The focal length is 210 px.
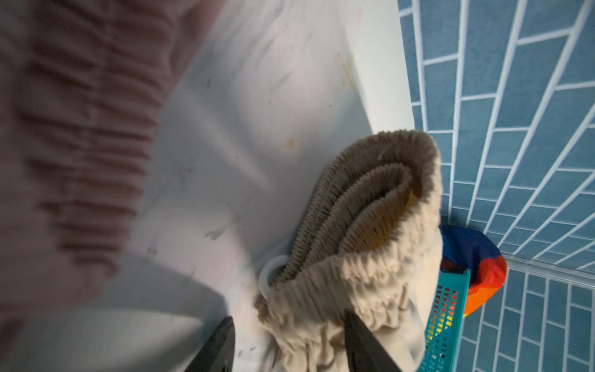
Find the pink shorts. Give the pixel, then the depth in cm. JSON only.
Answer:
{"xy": [80, 128], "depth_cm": 5.3}

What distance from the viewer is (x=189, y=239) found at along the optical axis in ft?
0.257

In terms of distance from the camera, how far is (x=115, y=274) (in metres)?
0.063

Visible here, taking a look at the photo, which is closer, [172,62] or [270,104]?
[172,62]

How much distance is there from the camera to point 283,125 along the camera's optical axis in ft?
0.349

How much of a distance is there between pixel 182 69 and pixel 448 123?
377 mm

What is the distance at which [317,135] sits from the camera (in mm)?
130

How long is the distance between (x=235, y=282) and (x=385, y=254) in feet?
0.224

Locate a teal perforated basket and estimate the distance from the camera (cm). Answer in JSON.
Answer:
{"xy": [447, 315], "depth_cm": 46.3}

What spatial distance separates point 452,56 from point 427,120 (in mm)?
99

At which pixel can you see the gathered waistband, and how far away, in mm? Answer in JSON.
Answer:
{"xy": [380, 200], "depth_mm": 107}

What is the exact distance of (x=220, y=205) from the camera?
8.6 centimetres

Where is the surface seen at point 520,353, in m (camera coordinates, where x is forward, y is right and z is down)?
(0.599, 0.668, 0.407)

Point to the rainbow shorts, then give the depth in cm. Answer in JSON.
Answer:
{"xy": [483, 267], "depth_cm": 47.1}

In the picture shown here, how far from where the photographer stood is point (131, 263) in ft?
0.215

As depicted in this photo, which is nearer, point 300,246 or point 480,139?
point 300,246

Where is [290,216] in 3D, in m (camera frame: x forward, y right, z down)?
(0.122, 0.000, 0.008)

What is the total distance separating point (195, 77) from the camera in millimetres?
71

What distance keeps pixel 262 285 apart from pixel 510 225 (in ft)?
2.247

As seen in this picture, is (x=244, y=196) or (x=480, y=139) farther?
(x=480, y=139)

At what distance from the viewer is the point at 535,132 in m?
0.279
